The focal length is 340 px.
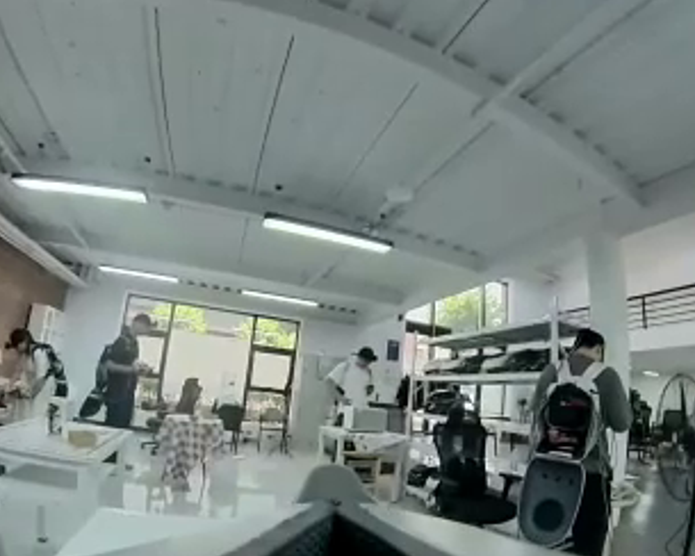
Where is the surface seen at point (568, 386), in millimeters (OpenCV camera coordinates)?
(1154, 525, 1554)

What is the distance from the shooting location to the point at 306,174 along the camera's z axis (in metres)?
2.93

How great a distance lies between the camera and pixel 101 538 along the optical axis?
1.140 ft

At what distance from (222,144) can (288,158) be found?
528mm

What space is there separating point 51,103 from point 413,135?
2665 mm

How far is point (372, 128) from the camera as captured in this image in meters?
2.33

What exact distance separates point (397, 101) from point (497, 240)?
2.12m

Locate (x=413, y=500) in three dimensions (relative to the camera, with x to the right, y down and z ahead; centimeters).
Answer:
(76.0, 244.4, 329.7)

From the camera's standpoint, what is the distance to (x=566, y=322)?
2.39 metres

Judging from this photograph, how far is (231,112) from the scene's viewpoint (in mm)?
2262

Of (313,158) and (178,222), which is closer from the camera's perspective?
(313,158)

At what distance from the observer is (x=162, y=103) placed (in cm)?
215.1

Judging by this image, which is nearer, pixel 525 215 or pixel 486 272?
pixel 525 215

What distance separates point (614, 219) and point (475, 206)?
1189 mm

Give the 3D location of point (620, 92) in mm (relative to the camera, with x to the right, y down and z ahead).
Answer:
(1545, -1123, 1615)

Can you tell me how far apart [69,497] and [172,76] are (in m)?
2.39

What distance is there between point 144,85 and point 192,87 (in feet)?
1.09

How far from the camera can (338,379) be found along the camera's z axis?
4179 mm

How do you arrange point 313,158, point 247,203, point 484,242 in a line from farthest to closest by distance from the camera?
point 484,242
point 247,203
point 313,158

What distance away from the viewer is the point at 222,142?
101.21 inches

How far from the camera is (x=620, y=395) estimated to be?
1430 millimetres

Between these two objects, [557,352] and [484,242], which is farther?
[484,242]

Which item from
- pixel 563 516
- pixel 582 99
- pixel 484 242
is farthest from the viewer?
pixel 484 242
